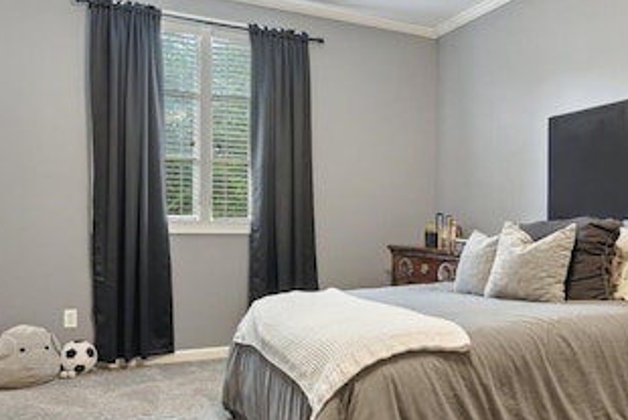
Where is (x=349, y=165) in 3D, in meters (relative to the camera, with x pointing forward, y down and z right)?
(4.93, -0.35, 0.31)

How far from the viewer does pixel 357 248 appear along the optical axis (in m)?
4.95

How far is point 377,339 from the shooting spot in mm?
1803

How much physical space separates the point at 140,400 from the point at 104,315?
94 centimetres

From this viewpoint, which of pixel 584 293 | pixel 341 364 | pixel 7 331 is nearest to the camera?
pixel 341 364

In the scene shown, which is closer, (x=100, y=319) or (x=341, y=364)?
(x=341, y=364)

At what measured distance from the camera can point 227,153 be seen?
15.3 ft

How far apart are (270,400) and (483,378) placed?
0.90 metres

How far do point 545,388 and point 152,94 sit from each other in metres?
3.34

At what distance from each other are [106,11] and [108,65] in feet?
1.17

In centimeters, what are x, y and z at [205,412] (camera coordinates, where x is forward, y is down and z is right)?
(318, 104, -53)

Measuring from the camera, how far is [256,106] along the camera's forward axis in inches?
183

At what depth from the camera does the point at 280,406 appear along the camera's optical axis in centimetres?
223

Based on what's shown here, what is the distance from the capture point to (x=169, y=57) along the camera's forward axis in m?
4.55

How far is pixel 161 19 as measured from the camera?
4.46m

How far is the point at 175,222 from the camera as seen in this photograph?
4512 mm

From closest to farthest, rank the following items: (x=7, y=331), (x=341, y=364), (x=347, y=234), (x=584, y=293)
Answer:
(x=341, y=364) < (x=584, y=293) < (x=7, y=331) < (x=347, y=234)

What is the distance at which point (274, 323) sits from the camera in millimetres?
2382

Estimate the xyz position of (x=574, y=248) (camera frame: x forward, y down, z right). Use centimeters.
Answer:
(265, 18, 121)

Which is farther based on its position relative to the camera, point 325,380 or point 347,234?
point 347,234

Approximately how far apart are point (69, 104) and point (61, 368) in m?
1.69

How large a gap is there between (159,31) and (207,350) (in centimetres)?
224

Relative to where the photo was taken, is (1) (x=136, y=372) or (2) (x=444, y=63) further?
(2) (x=444, y=63)
